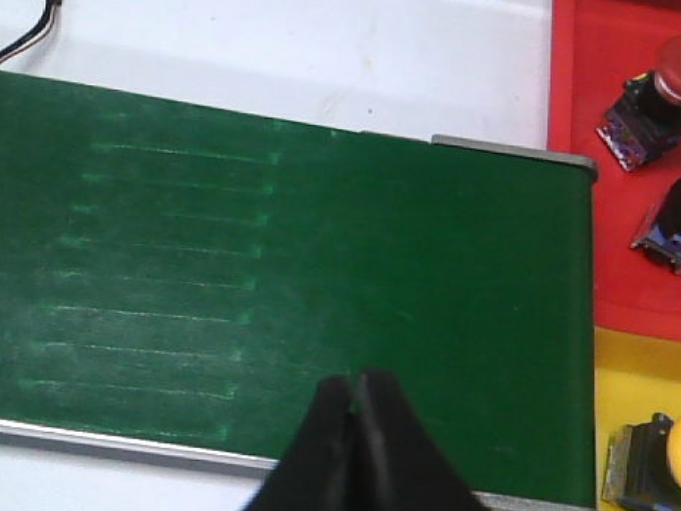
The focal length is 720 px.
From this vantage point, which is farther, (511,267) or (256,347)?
(511,267)

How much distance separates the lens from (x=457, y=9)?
0.452 m

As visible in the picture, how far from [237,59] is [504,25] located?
6.62 inches

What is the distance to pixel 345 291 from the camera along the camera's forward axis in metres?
0.301

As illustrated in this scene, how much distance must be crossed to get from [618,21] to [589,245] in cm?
20.9

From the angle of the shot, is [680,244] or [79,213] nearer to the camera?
[79,213]

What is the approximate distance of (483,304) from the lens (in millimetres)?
304

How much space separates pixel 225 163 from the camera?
317 millimetres

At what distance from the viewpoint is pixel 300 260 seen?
0.304m

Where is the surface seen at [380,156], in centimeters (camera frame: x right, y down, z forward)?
(1.8, -4.5, 32.6)

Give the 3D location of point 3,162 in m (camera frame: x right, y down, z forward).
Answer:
(-0.142, -0.039, 0.308)

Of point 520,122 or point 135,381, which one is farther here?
point 520,122

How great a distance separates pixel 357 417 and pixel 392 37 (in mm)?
377

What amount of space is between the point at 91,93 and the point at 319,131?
102 millimetres

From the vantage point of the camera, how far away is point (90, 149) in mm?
314

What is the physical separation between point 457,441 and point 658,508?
4.13 inches

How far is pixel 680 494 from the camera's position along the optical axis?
0.997 feet

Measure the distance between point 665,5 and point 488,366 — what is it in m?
0.300

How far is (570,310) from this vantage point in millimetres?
307

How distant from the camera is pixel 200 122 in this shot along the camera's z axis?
0.323m

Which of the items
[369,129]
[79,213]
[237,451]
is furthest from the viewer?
[369,129]

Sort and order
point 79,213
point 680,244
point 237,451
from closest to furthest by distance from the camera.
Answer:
point 237,451, point 79,213, point 680,244

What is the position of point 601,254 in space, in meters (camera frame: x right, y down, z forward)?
(0.141, 0.000, 0.391)
